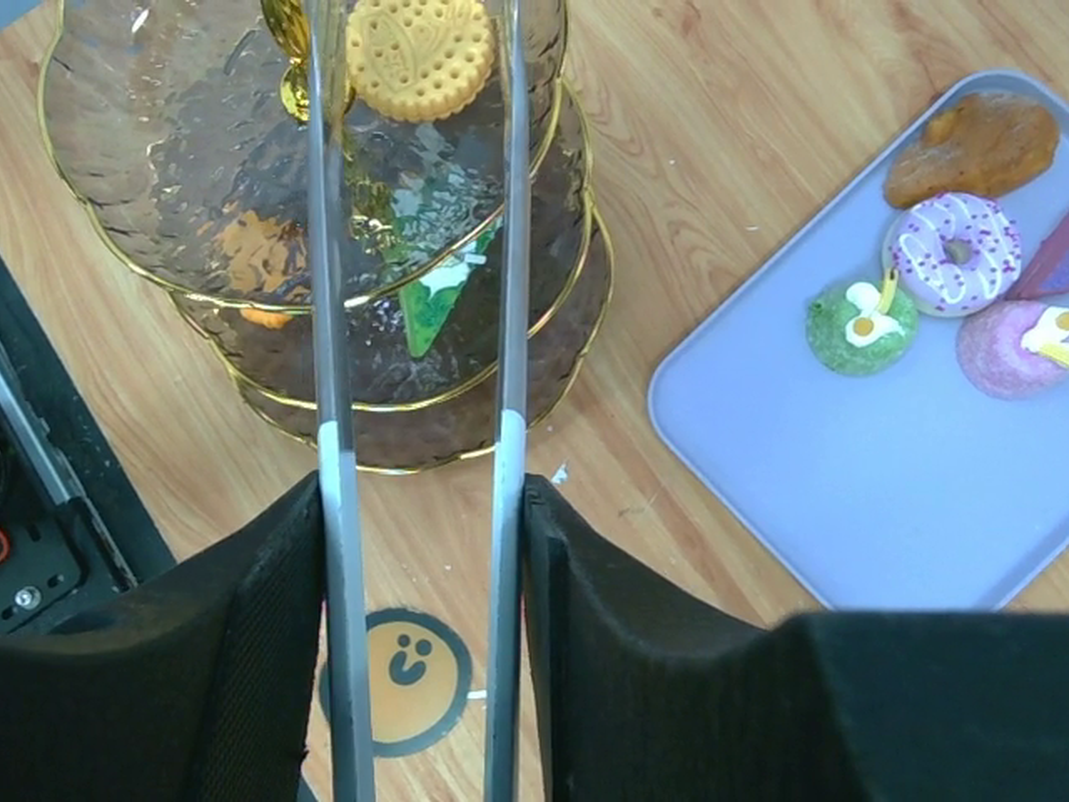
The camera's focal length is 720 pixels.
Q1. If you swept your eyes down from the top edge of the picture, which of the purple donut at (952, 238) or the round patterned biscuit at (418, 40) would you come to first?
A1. The round patterned biscuit.

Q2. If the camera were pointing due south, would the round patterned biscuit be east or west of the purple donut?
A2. East.

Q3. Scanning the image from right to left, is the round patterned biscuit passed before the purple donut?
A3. No.

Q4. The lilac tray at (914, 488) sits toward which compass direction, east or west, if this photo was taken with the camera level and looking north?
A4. East.

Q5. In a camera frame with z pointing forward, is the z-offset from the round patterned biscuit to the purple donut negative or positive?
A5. Positive.

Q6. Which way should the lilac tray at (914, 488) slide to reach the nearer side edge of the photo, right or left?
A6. Right.

